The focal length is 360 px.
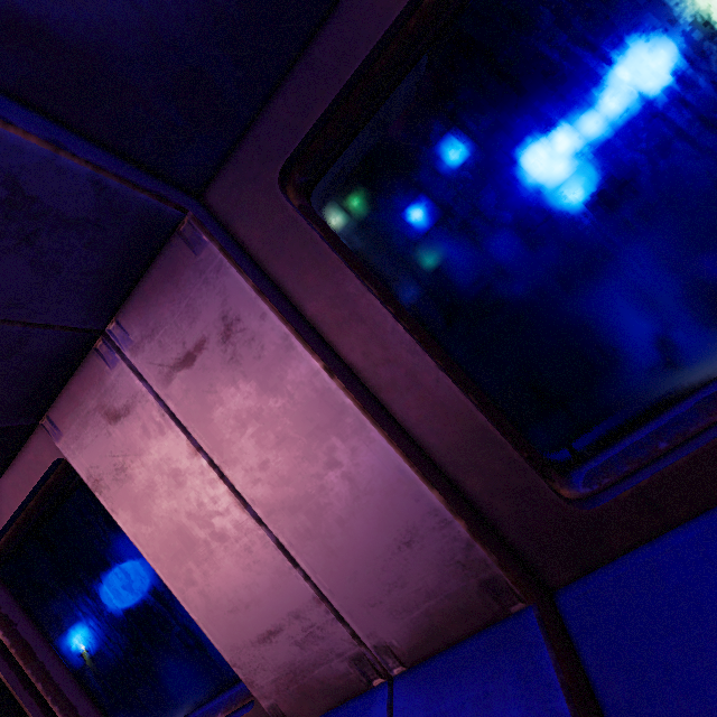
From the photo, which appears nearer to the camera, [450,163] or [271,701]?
[450,163]

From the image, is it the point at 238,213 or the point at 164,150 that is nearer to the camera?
the point at 164,150

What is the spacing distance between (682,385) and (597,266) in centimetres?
37

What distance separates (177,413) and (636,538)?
1172 mm

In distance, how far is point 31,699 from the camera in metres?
1.65

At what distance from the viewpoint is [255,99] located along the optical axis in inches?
34.7

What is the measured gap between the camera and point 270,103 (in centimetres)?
90

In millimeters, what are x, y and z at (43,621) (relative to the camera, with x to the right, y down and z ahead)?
(-1575, 1312, 1790)

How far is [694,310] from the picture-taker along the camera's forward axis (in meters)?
0.87

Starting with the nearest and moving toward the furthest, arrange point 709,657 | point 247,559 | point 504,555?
1. point 709,657
2. point 504,555
3. point 247,559

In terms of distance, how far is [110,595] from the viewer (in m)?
1.62

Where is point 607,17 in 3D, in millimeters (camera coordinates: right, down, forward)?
(580, -793, 833)

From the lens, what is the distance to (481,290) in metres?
1.00

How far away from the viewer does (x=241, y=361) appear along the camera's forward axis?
0.90 meters

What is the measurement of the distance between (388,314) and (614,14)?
0.86 metres

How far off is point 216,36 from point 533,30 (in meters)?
0.75

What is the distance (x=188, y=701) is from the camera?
62.3 inches

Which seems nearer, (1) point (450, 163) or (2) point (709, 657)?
(2) point (709, 657)

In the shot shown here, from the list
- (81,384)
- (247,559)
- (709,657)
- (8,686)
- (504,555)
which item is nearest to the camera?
(709,657)

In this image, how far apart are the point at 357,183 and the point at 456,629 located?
3.91 ft

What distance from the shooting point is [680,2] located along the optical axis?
0.79 metres

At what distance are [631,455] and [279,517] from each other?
0.89 m

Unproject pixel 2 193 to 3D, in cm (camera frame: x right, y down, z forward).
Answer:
(-63, -29, 64)
